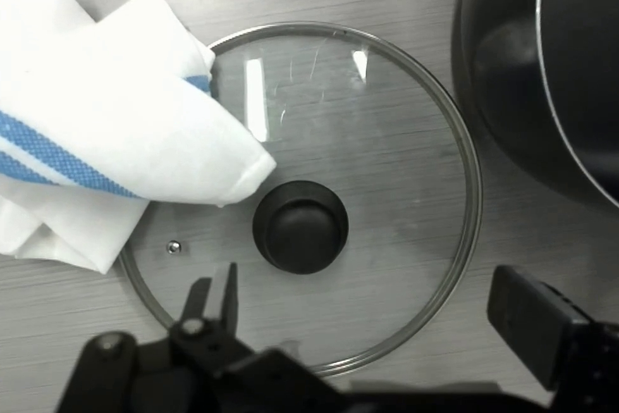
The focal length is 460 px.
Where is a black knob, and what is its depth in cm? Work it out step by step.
Position in the image: (301, 214)
Edge pixels: (261, 200), (339, 252)
Span in pixels = sqrt((339 - 261)**2 + (252 - 200)**2) = 94 px
True span ~ 5.5 cm
Distance from the camera = focal length * true span / span in pixels = 460 * 5.5 / 94 = 26.9 cm
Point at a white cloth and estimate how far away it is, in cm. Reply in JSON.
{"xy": [101, 95], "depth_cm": 20.9}
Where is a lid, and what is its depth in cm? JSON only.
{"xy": [354, 261], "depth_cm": 32.8}
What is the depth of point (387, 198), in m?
0.315
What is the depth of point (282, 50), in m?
0.288
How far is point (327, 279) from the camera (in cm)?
33.2
